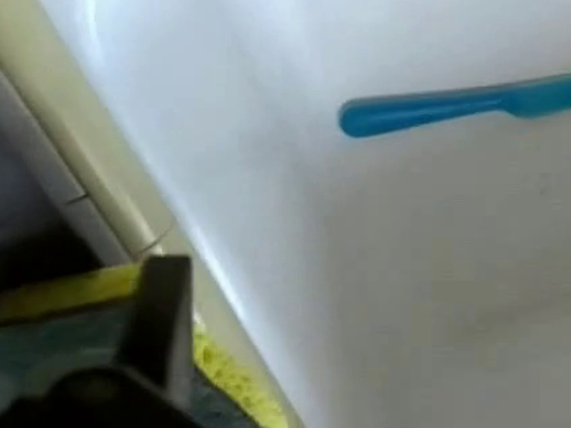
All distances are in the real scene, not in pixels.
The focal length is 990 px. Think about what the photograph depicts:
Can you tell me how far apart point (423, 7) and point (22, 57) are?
0.249 metres

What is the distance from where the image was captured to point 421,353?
681mm

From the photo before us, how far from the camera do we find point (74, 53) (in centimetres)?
37.9

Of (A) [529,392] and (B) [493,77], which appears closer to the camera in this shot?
(B) [493,77]

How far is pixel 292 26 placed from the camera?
537 mm

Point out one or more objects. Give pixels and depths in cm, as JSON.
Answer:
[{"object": "blue knife", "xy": [489, 101], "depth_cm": 56.8}]

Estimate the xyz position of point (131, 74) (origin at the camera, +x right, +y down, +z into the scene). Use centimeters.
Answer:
(-6.3, -5.7, 40.2)

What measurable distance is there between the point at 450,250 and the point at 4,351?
1.149 ft

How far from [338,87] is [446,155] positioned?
0.267 ft

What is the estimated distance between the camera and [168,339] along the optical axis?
13.1 centimetres

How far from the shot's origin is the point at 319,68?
0.553 meters

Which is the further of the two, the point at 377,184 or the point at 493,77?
the point at 377,184

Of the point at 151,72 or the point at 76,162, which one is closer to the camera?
the point at 76,162

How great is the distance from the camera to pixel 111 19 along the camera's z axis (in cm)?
38.7

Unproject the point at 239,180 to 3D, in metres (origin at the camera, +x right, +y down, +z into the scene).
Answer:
(-0.023, -0.017, 0.499)

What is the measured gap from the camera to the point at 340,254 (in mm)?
631

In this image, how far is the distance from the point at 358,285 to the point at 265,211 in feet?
0.451

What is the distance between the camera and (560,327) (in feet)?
2.198
